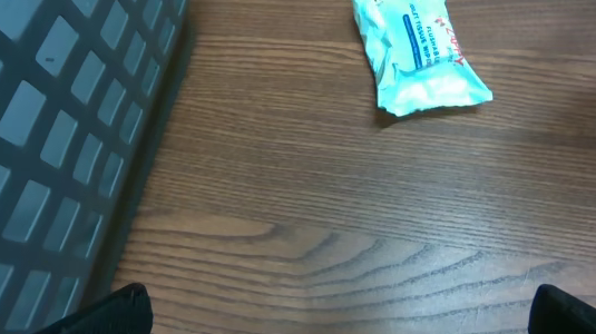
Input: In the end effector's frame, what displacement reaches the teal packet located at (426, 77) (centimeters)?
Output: 6.3 cm to the right, then 2.4 cm up, then 18.4 cm forward
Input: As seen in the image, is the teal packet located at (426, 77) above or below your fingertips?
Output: above
